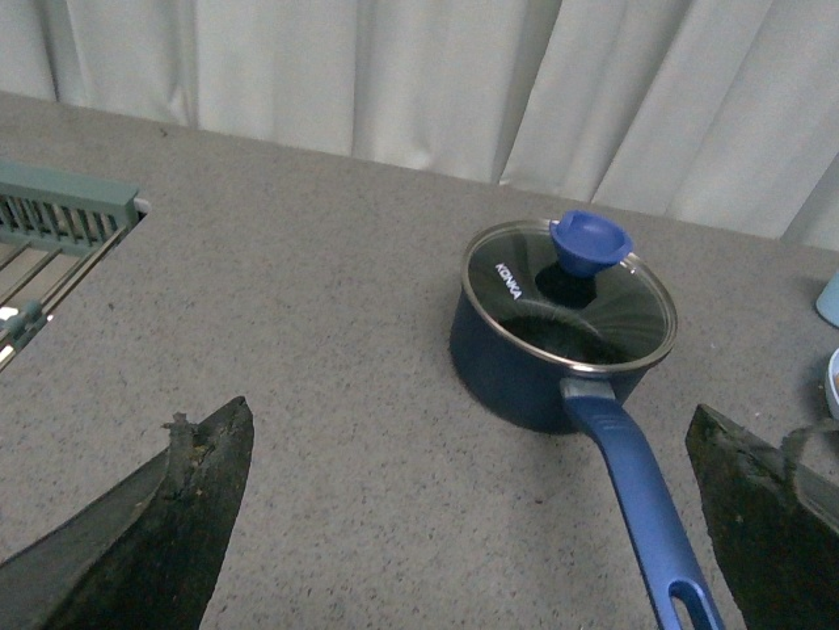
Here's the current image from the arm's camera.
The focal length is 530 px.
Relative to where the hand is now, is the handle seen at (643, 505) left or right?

Right

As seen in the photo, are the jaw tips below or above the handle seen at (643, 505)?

Above

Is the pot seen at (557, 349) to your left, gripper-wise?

No

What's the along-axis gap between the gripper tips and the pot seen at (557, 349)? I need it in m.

About 0.212 metres

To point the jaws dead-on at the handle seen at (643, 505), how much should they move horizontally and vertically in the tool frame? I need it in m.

Right by 0.100 metres, down by 0.139 metres

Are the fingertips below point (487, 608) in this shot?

No

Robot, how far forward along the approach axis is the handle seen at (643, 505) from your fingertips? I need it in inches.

About 3.8 inches

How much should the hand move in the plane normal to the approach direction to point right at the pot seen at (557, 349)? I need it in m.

Right by 0.082 metres, down by 0.121 metres

